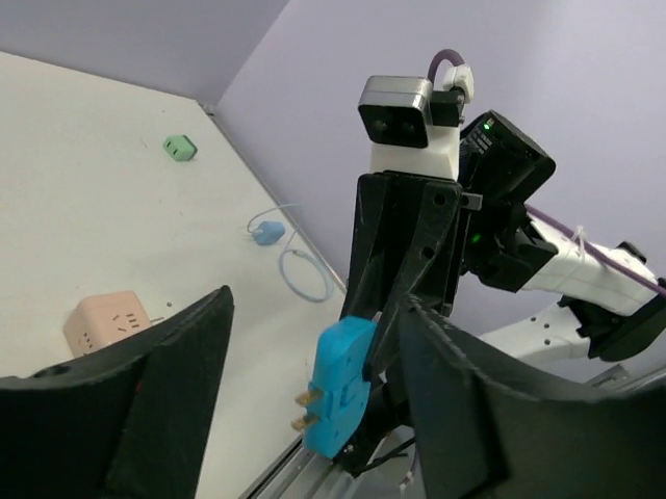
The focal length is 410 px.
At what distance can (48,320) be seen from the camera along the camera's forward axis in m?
0.398

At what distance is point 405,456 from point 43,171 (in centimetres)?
65.4

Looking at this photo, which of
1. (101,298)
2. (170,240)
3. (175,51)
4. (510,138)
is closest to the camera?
(510,138)

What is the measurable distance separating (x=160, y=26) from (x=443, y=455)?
85.3 cm

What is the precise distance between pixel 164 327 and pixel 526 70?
78.3cm

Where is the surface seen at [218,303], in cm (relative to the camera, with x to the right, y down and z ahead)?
(-3.6, 1.6, 13.0)

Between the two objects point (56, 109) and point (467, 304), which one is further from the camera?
point (467, 304)

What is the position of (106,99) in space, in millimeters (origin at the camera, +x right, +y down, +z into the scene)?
(-391, -266, 702)

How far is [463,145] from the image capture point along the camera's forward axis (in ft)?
1.034

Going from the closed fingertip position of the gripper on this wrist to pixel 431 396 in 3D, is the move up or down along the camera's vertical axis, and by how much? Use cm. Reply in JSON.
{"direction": "down", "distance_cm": 1.8}

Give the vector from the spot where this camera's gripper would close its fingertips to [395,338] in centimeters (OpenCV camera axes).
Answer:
(4.3, 3.2, 8.8)

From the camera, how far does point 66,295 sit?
0.427m

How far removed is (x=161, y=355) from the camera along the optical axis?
88mm

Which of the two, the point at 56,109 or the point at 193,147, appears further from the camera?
the point at 193,147

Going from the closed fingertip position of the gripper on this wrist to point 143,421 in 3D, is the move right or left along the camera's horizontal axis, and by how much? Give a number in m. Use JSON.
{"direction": "left", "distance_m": 0.032}

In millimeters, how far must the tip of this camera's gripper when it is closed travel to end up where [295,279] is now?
602

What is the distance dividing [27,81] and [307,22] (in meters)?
0.534

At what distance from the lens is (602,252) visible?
43.4 centimetres

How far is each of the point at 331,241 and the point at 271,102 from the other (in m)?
0.349

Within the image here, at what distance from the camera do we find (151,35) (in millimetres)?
734

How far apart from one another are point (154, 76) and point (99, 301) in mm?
603

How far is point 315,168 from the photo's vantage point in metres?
0.909

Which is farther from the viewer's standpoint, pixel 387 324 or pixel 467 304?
pixel 467 304

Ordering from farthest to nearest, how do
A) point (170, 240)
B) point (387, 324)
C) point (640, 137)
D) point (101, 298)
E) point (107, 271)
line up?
1. point (640, 137)
2. point (170, 240)
3. point (107, 271)
4. point (101, 298)
5. point (387, 324)

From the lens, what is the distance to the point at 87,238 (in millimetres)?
492

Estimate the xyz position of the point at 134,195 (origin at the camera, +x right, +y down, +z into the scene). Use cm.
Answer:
(-29.0, -8.3, 59.6)

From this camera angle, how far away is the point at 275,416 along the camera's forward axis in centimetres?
51.8
